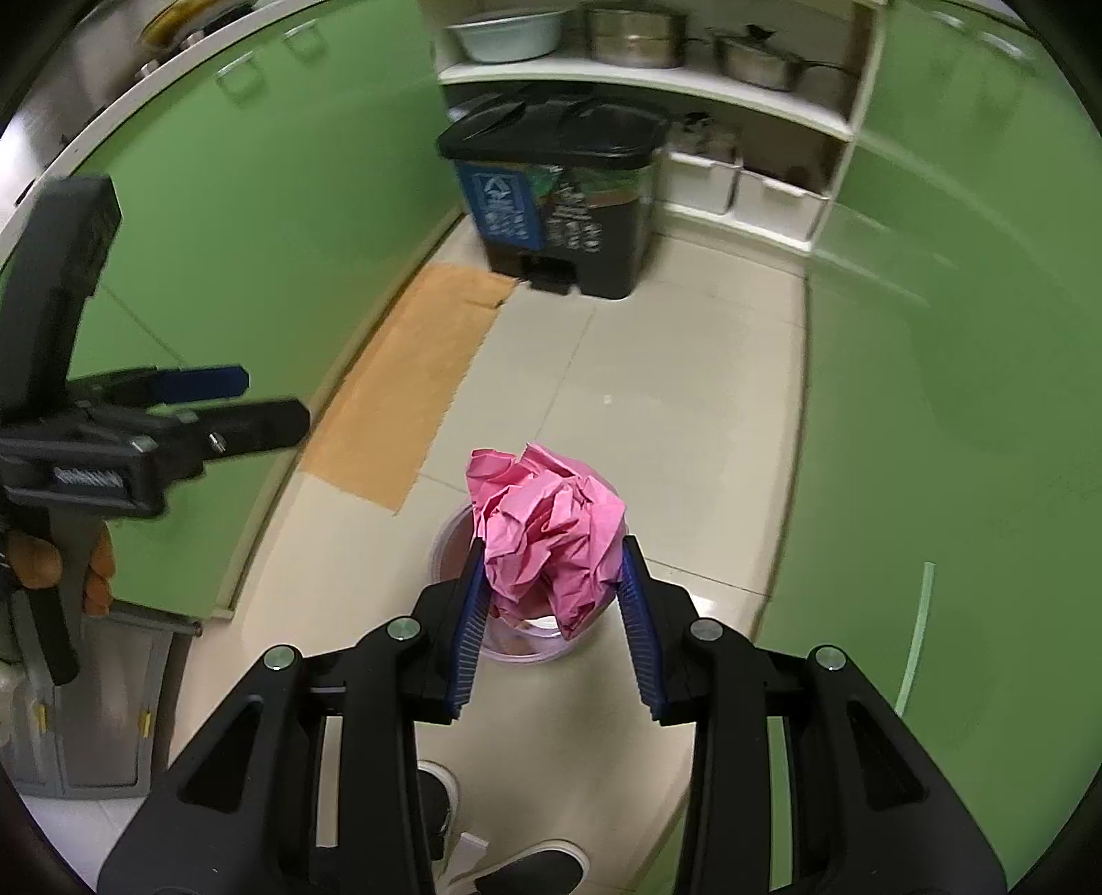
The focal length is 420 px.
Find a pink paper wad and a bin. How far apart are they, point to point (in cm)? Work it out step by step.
Pink paper wad: pixel (549, 520), depth: about 11.4 cm
Bin: pixel (556, 175), depth: about 60.8 cm
Gap in the image plane: about 47.6 cm
Depth gap = 60.8 - 11.4 = 49.4 cm
Distance = sqrt(gap in the image plane^2 + depth gap^2) = sqrt(47.6^2 + 49.4^2) = 68.6 cm
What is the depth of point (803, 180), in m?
0.81
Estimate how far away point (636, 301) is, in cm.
86.8
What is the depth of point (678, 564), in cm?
64.0
